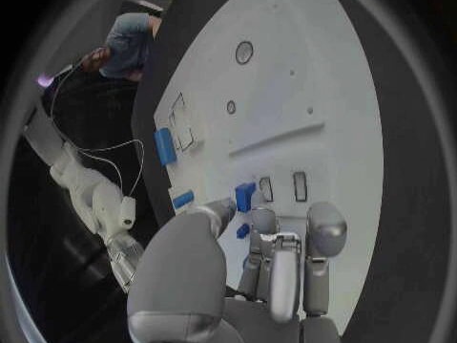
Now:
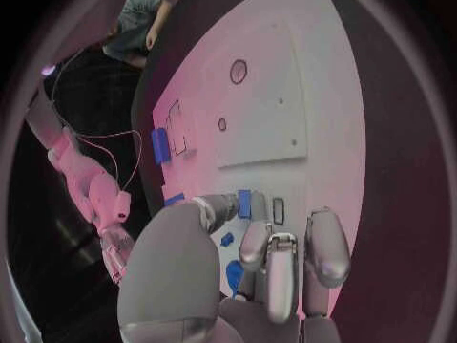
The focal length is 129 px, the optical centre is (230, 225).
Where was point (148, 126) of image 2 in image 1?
[150, 131]
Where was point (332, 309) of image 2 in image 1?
[361, 289]
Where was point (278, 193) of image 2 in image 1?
[298, 167]
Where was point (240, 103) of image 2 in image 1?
[249, 82]
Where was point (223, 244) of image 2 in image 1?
[239, 236]
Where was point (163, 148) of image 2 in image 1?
[168, 147]
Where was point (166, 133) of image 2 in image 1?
[170, 132]
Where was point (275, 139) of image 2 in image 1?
[289, 111]
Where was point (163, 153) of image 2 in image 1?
[168, 153]
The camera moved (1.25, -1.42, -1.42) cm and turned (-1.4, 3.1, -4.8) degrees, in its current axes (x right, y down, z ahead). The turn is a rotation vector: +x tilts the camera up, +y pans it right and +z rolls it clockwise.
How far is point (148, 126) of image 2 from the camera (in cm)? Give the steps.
In image 1: (150, 131)
Lens distortion: too large to triangulate
Estimated depth ≈ 30.8 cm
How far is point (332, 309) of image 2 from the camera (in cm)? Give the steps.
In image 1: (361, 289)
Lens distortion: too large to triangulate
Estimated depth ≈ 11.7 cm
